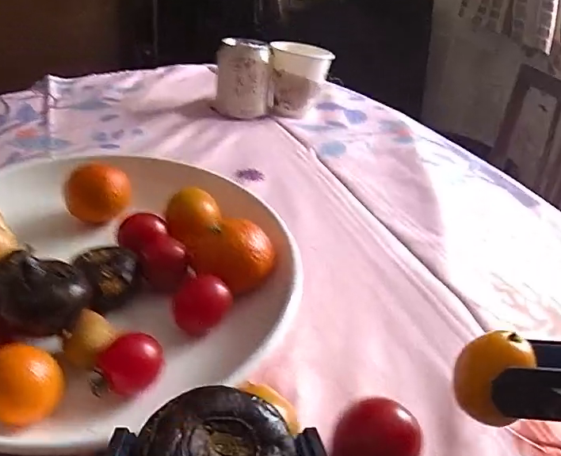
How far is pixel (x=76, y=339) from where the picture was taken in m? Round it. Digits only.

0.21

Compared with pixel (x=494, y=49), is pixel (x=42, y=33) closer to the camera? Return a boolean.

True

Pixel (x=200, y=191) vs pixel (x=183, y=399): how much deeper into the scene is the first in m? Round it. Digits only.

0.21

